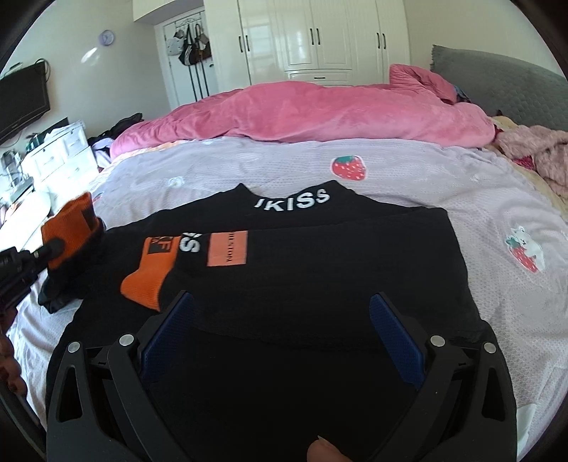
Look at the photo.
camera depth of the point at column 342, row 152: 37.8 centimeters.
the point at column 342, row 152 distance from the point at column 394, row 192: 14.7 centimeters.
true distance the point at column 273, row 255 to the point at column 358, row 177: 19.8 centimeters.
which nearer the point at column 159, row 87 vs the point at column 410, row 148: The point at column 410, row 148.
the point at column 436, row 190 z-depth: 27.0 centimeters.
